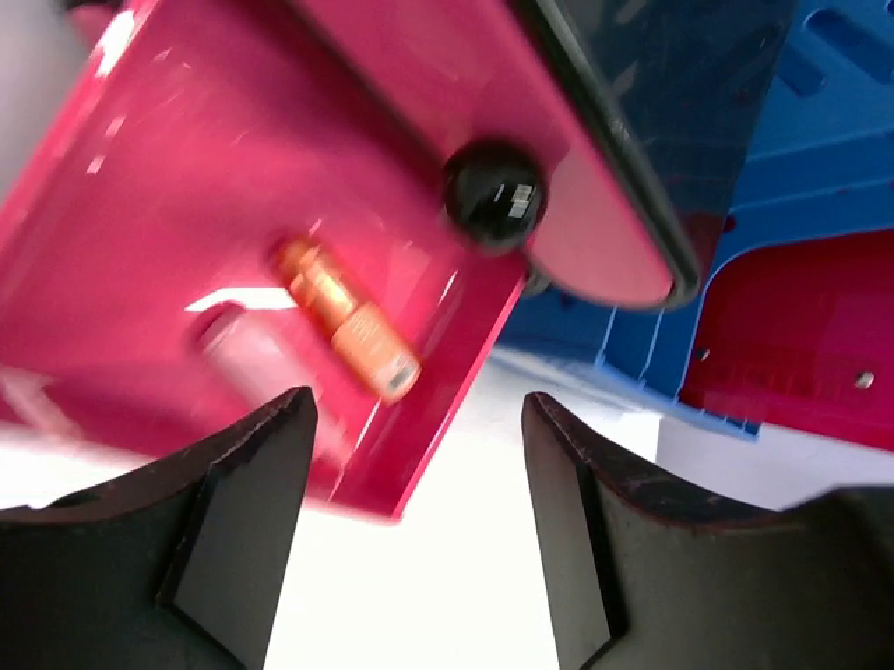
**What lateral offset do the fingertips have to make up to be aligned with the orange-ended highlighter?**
Left by 25 mm.

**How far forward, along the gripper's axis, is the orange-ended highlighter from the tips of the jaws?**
Approximately 59 mm.

